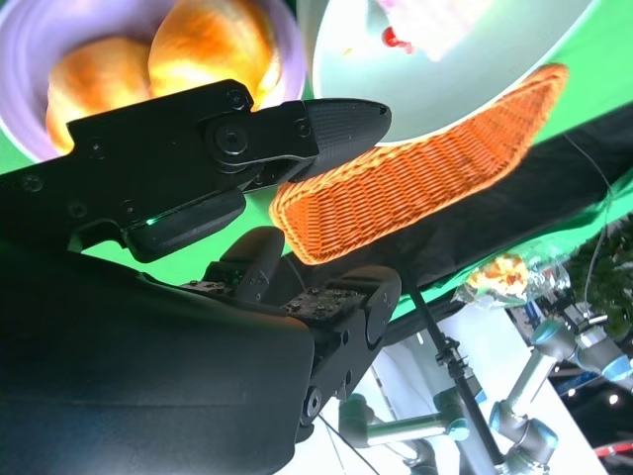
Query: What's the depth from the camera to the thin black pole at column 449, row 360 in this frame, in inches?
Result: ~32.1 inches
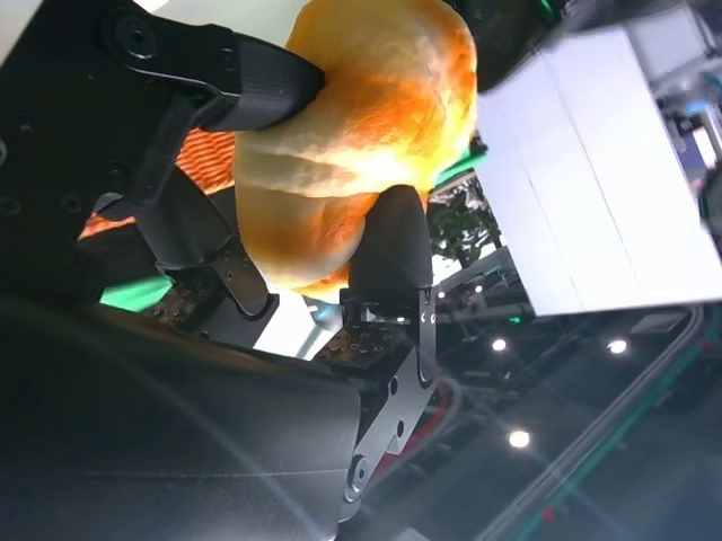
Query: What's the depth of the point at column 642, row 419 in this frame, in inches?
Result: ~119.8 inches
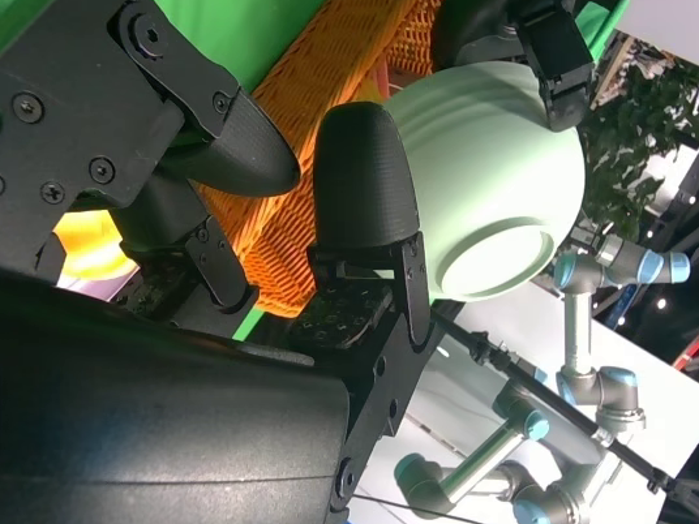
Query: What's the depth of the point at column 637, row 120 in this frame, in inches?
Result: ~156.0 inches
